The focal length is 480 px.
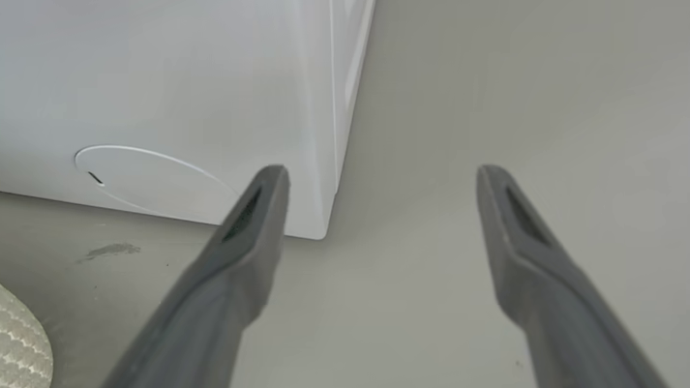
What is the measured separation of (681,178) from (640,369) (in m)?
0.480

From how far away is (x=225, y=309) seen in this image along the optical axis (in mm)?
79

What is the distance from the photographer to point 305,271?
16.31 inches

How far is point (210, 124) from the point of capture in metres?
0.268

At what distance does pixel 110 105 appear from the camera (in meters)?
0.265

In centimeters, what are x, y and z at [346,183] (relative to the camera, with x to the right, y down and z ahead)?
(0.2, -1.1, 45.6)

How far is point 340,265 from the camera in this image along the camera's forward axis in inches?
16.40

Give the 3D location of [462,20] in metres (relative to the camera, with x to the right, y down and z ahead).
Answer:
(0.143, -0.213, 0.563)

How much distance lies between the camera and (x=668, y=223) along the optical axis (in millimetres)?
424

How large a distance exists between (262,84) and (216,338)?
17.2 centimetres

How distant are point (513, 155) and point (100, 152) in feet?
1.178

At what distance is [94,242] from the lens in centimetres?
42.3

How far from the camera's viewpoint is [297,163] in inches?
11.50

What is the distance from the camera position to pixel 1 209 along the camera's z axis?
0.435m

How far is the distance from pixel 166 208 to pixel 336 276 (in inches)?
5.80

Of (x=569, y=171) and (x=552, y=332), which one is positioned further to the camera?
(x=569, y=171)

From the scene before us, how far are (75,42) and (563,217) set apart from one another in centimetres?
39.9

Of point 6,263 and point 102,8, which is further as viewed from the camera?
point 6,263

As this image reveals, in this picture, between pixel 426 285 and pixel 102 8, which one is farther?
pixel 426 285

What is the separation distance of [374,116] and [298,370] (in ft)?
0.832

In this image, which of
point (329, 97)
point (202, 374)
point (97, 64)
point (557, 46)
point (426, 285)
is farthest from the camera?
point (557, 46)

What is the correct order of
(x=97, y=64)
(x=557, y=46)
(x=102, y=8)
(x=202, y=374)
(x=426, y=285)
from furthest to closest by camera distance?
(x=557, y=46) > (x=426, y=285) > (x=97, y=64) > (x=102, y=8) > (x=202, y=374)

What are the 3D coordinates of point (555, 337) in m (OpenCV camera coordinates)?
(0.033, 0.022, 0.074)
